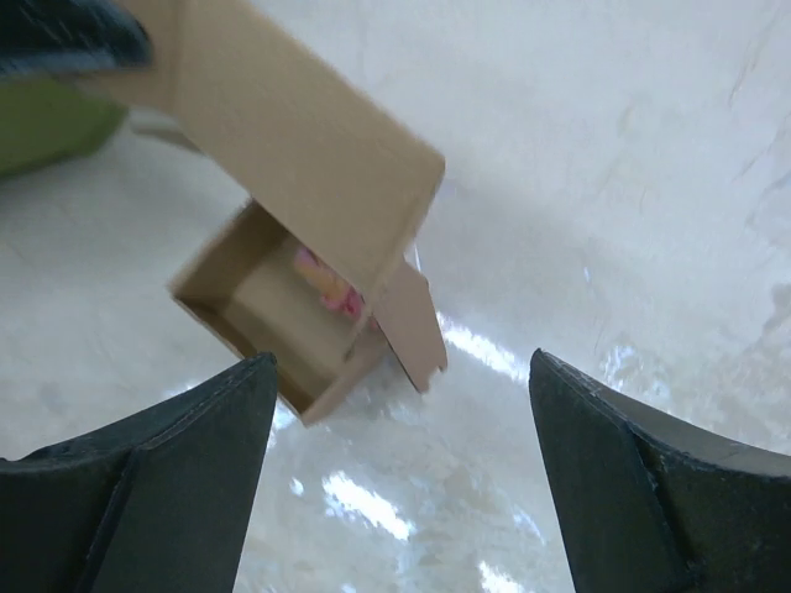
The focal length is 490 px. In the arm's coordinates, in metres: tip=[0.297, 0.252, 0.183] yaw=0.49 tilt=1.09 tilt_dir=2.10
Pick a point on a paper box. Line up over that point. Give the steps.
Paper box: pixel (341, 182)
Where the gripper would land: (418, 386)
Error right in the image ≈ -0.019 m
Error up in the image ≈ 0.056 m
Image right, in the arm's axes = (cos(yaw), sin(yaw)) = (cos(0.49), sin(0.49)) = (0.882, 0.471)
Image up, in the arm's axes = (-sin(yaw), cos(yaw)) = (-0.471, 0.882)
Move = error right · image right + error up · image up = -0.019 · (0.882, 0.471) + 0.056 · (-0.471, 0.882) = (-0.043, 0.040) m
Goal = tip + move = (0.297, 0.252) + (-0.043, 0.040) = (0.254, 0.292) m
Distance to move = √((-0.043)² + 0.040²) = 0.059 m
Lined up before moving (within 0.02 m)? 0.059 ≥ 0.02, so no
